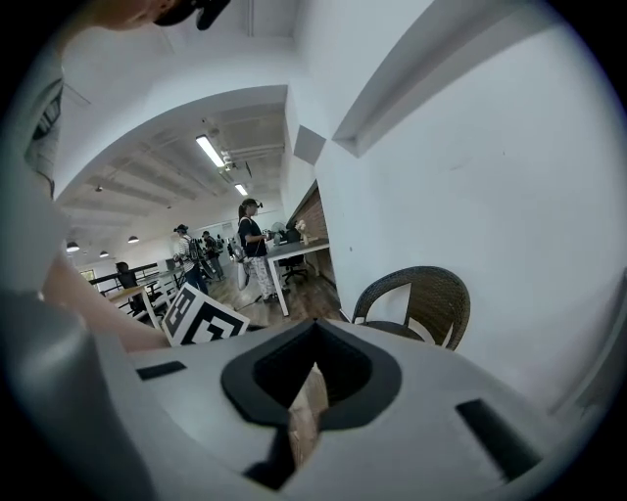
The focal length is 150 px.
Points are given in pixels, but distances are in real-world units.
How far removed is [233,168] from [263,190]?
7.596 ft

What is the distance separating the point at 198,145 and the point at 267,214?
11.436 feet

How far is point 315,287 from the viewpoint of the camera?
93.85 inches

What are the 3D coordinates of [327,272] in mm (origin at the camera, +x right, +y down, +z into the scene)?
(211, 393, 2337)

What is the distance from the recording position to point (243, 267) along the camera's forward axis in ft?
6.109

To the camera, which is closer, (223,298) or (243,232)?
(243,232)

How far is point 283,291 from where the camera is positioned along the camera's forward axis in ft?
7.759

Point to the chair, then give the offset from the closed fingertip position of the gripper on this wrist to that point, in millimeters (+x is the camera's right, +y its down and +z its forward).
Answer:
(416, 299), offset (486, 191, 486)

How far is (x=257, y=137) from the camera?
256.9cm

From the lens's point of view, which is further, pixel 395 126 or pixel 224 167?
pixel 224 167

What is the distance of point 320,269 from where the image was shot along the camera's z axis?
2.749m

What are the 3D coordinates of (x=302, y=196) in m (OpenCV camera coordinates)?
(-0.190, -0.804, 2.214)

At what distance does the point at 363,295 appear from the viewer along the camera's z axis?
2.523 ft

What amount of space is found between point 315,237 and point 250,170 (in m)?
3.073

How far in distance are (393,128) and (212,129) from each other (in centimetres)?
282.9

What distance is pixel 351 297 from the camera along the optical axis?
1.103 metres

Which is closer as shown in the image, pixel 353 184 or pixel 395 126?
pixel 395 126

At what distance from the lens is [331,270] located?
2.115m
